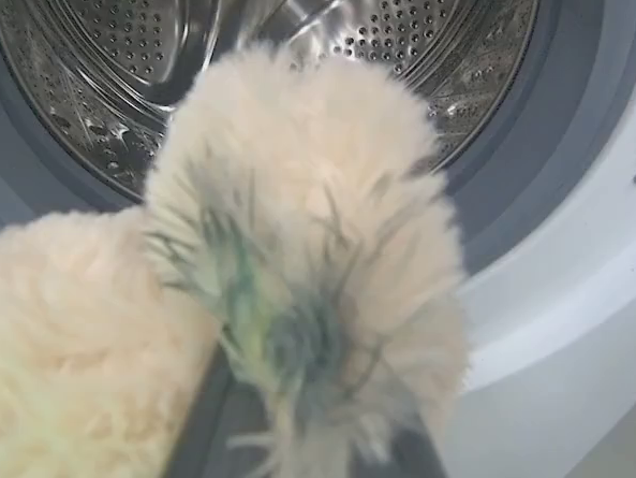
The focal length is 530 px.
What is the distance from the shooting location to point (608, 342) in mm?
343

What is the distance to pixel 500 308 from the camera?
13.49 inches

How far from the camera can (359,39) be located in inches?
23.65

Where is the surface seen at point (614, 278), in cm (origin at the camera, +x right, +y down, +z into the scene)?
(18.0, 2.4, 32.1)

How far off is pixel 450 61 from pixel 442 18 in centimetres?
5.1

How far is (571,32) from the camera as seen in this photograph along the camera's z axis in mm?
248

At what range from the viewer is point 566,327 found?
1.112 ft

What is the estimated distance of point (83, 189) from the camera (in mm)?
319

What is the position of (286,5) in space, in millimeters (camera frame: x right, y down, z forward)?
(-37, -258, 560)

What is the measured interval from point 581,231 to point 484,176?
0.210 feet

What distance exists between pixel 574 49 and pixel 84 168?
29.6cm

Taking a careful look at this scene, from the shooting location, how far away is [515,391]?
0.369 meters

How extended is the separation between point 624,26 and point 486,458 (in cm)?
34.1

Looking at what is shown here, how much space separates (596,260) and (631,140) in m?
0.083

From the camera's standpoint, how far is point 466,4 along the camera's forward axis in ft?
1.924

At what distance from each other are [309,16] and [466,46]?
188mm

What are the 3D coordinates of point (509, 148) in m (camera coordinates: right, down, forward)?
(0.110, -0.053, 0.302)

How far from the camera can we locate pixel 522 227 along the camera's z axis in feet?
0.972
